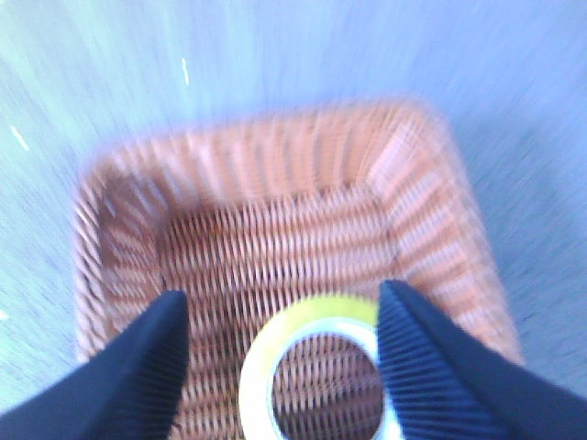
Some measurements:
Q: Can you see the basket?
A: yes
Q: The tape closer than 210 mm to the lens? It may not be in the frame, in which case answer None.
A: no
